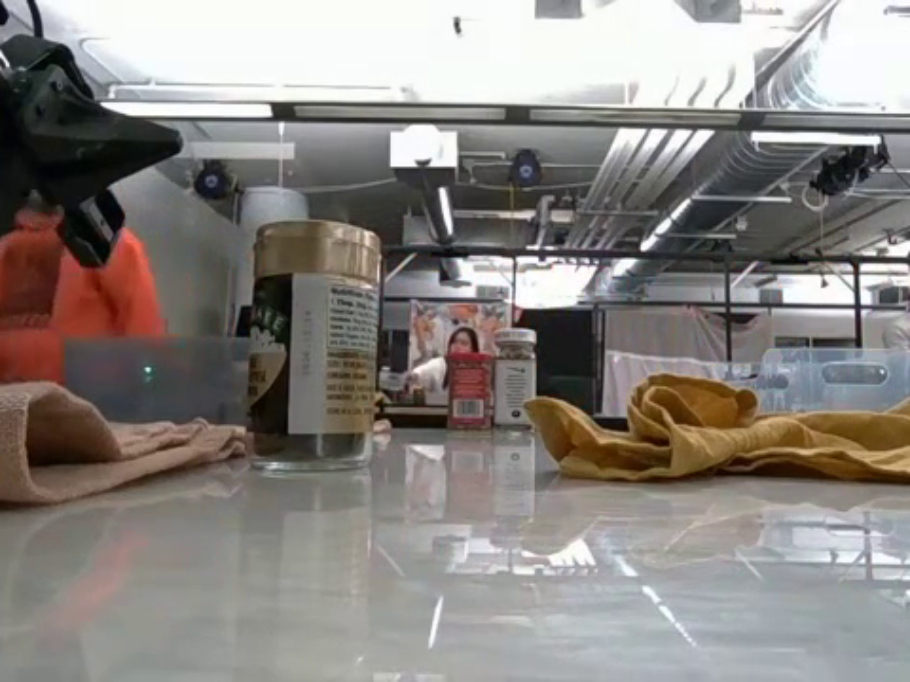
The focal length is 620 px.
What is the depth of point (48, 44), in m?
0.399
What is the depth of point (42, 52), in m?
0.395
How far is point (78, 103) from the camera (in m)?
0.372
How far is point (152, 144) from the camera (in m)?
0.376
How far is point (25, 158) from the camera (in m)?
0.371
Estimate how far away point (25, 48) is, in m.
0.395
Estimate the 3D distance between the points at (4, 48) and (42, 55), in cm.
2.2
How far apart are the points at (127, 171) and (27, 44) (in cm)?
11.4
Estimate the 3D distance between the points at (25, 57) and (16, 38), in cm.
2.6
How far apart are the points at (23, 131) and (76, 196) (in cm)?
4.8
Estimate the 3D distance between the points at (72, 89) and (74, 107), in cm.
1.1
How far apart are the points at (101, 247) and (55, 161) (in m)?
0.075
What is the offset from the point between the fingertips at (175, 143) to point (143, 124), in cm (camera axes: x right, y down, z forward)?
-1.7, -1.0, -0.6
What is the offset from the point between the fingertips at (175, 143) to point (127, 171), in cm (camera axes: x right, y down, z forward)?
-2.8, 1.9, -0.3
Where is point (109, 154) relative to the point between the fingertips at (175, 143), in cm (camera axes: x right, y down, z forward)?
-3.2, 1.2, -1.6
